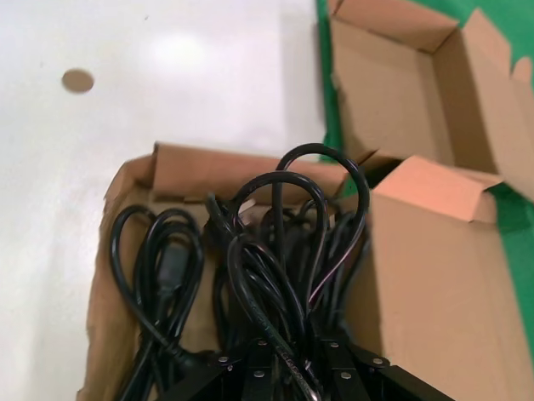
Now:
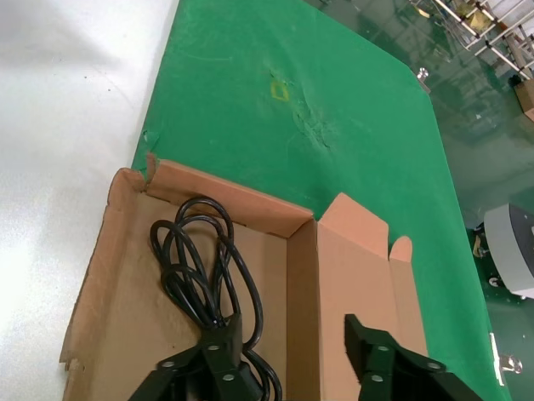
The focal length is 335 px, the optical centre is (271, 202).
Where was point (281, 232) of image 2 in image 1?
[429, 47]
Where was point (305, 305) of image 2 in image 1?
[461, 89]
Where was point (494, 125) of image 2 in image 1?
out of view
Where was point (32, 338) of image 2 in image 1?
[298, 98]
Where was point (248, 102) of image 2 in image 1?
out of view
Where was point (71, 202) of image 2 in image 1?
[290, 23]
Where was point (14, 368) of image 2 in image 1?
[295, 112]
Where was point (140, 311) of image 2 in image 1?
[352, 89]
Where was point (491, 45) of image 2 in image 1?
out of view
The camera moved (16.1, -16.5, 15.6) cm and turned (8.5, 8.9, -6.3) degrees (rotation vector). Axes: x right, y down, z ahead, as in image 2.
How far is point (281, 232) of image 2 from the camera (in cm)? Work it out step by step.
In image 1: (429, 47)
Lens distortion: small
Without the rotation = (429, 47) rotated by (-8.5, -8.9, 6.3) degrees = (375, 124)
Disparity in y = 124 - 232 = -108 px
Pixels from centre = 124 - 202 = -78 px
Depth = (focal length * move down - pixels from centre * move ahead) / disparity = (335 * (-16.5) - (-78) * 15.6) / (-108) = (-5527.5 - (-1216.8)) / (-108) = -4310.7 / (-108) = 39.9 cm
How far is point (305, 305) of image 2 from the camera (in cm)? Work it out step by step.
In image 1: (461, 89)
Lens distortion: small
Without the rotation = (461, 89) rotated by (-8.5, -8.9, 6.3) degrees = (400, 164)
Disparity in y = 164 - 305 = -141 px
Pixels from centre = 164 - 202 = -38 px
Depth = (focal length * move down - pixels from centre * move ahead) / disparity = (335 * (-16.5) - (-38) * 15.6) / (-141) = (-5527.5 - (-592.8)) / (-141) = -4934.7 / (-141) = 35.0 cm
